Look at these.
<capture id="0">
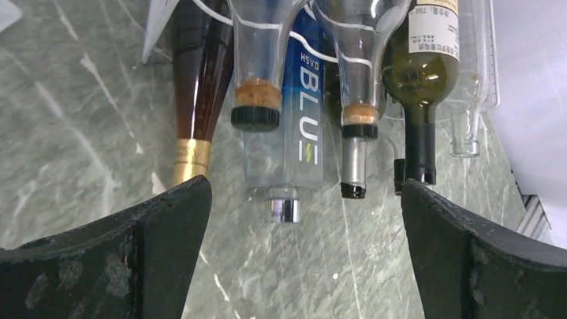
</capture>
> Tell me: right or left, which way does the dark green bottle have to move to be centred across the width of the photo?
left
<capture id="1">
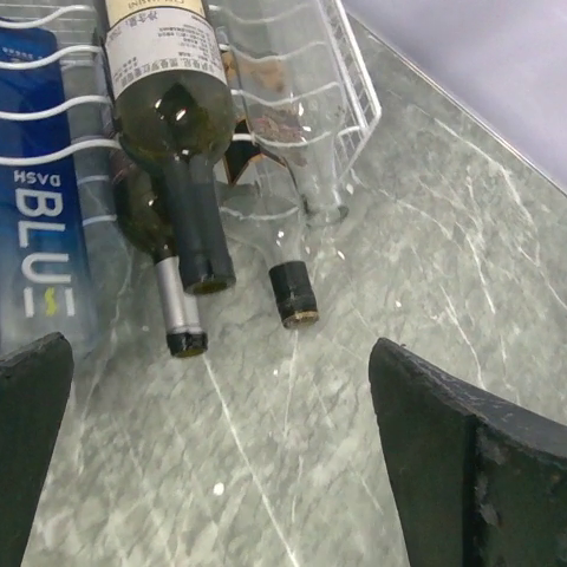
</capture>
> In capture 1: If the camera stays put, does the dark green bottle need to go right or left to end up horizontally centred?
right
